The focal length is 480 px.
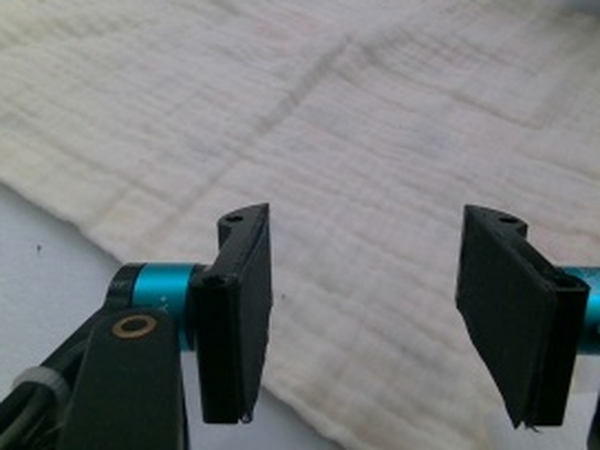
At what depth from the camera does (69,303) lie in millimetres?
149

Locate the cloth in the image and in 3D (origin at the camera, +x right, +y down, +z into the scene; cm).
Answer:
(327,100), at (1.3, -5.7, 22.0)

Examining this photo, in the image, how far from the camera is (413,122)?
0.216 m

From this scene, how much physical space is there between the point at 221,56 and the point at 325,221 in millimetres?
111

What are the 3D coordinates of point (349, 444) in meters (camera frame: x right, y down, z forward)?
(0.014, 0.060, 0.130)

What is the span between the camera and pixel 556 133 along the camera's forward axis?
0.724ft

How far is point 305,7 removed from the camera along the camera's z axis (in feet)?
0.889

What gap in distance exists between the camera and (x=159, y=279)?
0.082 meters

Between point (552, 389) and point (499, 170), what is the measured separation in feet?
0.473

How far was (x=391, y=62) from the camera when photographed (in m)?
0.244

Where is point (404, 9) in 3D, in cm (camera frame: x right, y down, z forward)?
(6.2, -12.8, 28.0)

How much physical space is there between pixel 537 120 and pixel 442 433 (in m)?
0.161

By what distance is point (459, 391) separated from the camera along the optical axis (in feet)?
0.463

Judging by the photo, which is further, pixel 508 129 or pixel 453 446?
pixel 508 129

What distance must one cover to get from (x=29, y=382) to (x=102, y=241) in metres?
0.103

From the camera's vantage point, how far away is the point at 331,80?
23.0cm

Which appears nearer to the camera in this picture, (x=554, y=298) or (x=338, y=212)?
(x=554, y=298)

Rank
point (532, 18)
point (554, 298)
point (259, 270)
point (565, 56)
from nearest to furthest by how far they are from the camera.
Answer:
point (554, 298), point (259, 270), point (565, 56), point (532, 18)
